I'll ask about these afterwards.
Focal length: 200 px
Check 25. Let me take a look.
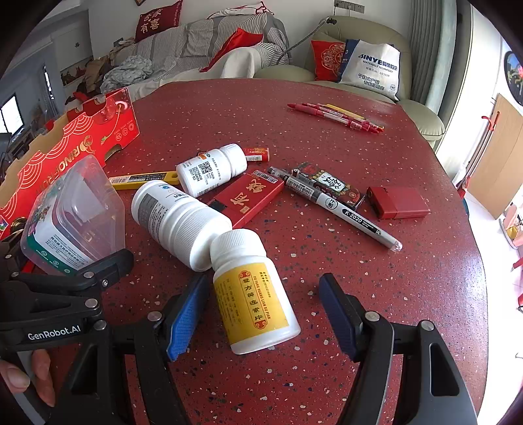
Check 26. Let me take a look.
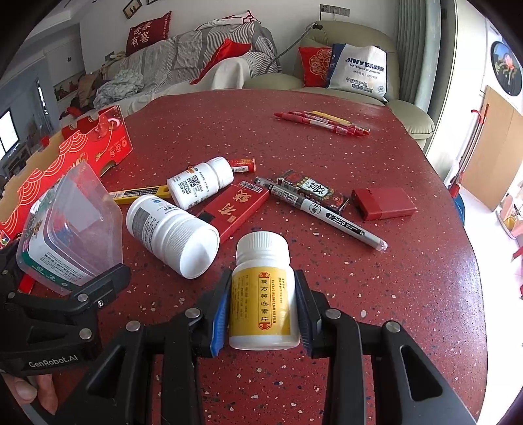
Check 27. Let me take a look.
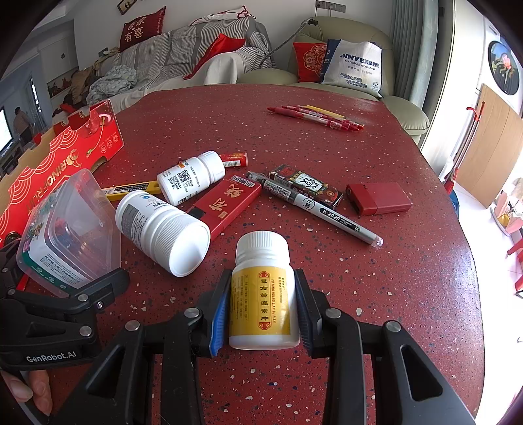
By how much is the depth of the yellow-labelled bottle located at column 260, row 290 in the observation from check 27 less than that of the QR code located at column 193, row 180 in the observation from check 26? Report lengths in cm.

7.1cm.

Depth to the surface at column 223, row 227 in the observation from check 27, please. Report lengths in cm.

About 14.9cm.

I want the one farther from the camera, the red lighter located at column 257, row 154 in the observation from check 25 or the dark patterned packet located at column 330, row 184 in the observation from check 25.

The red lighter.

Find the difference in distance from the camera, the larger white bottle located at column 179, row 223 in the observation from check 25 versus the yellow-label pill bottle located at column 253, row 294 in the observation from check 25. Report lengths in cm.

About 2.1cm.

